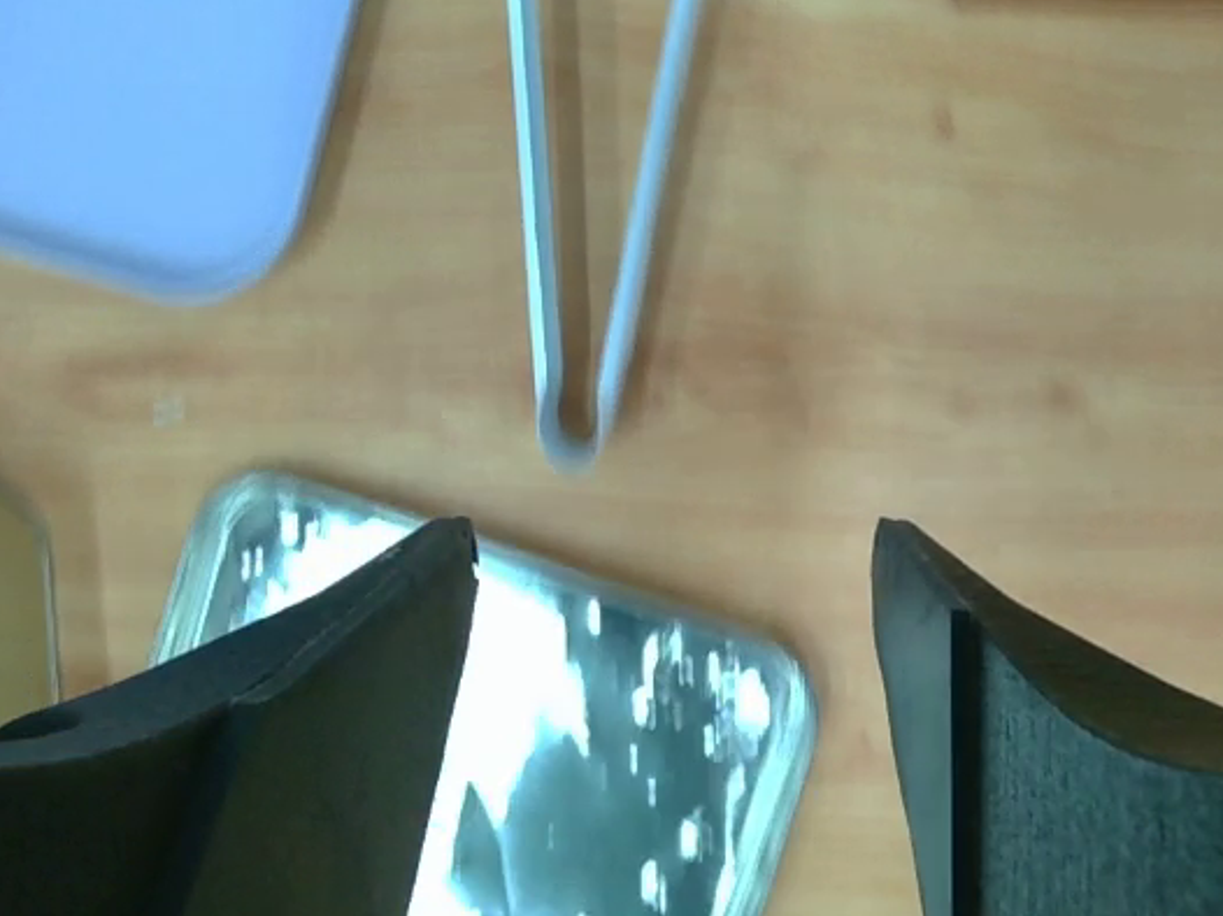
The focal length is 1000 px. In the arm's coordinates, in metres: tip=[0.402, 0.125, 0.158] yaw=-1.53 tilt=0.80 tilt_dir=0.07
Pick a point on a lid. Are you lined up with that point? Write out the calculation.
Lid: pixel (40, 40)
Spot straight below the gripper: (705, 449)
Error right in the image ≈ -0.185 m
Error up in the image ≈ 0.115 m
Image right, in the arm's axes = (cos(yaw), sin(yaw)) = (cos(-1.53), sin(-1.53)) = (0.041, -0.999)
Image up, in the arm's axes = (-sin(yaw), cos(yaw)) = (0.999, 0.041)
Move = error right × image right + error up × image up = -0.185 × (0.041, -0.999) + 0.115 × (0.999, 0.041) = (0.107, 0.190) m
New position = tip + move = (0.402, 0.125) + (0.107, 0.190) = (0.509, 0.315) m
Length of the move = √(0.107² + 0.190²) = 0.218 m
Lined up (within 0.02 m)? 0.218 ≥ 0.02, so no
